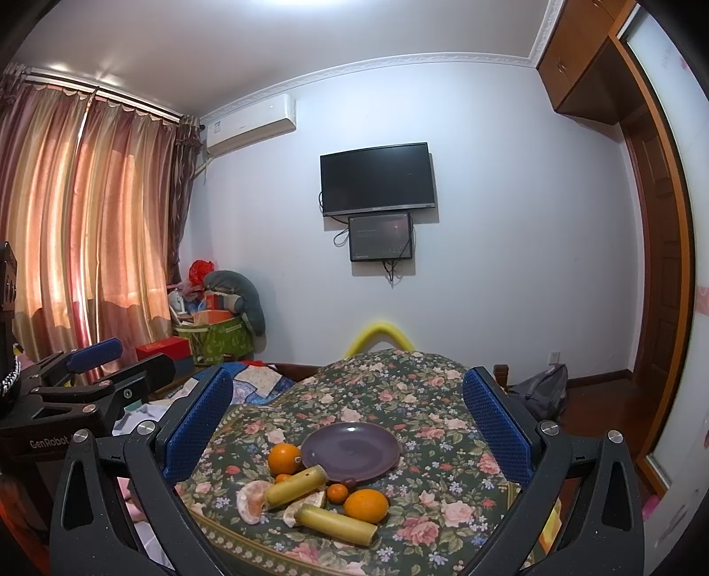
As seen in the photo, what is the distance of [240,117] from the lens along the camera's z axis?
5.912 ft

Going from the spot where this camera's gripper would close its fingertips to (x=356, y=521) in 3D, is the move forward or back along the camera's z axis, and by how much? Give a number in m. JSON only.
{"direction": "forward", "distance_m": 0.144}

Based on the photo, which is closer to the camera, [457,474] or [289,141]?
[457,474]

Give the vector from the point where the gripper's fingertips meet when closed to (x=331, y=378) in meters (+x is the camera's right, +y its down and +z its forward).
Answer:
(-0.057, 0.265, 0.817)

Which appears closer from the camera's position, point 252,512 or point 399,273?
point 252,512

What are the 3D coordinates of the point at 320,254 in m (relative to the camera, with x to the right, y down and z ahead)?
(-0.184, -0.269, 1.882)

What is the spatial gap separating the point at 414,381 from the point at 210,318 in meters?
1.453

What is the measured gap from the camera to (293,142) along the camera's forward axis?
184.3 cm

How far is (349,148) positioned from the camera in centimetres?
173.0

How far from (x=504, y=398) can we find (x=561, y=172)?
6.807ft

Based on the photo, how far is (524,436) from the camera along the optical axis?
2.59 inches

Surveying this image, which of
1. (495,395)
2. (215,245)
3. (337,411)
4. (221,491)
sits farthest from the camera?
(215,245)

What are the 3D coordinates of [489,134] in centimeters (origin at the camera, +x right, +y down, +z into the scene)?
(96.8, -107.6, 144.1)

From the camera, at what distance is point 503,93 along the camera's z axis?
134.6 centimetres

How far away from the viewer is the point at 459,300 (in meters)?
1.650

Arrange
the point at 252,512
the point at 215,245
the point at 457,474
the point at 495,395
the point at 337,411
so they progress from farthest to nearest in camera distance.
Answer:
the point at 215,245 > the point at 337,411 > the point at 457,474 > the point at 252,512 > the point at 495,395

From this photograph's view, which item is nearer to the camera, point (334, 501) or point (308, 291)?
point (334, 501)

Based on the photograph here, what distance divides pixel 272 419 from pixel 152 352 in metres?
0.848

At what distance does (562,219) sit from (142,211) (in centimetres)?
302.6

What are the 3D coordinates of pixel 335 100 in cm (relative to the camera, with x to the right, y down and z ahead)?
(-8.5, -146.5, 170.6)

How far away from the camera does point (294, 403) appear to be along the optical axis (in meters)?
0.785

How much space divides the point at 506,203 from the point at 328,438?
5.532 ft

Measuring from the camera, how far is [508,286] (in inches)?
60.78

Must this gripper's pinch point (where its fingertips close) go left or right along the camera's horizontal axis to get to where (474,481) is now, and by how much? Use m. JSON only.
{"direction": "right", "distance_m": 0.227}

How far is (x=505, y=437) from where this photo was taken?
0.245ft

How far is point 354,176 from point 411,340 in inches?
45.15

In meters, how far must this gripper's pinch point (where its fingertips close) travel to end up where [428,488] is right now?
0.399
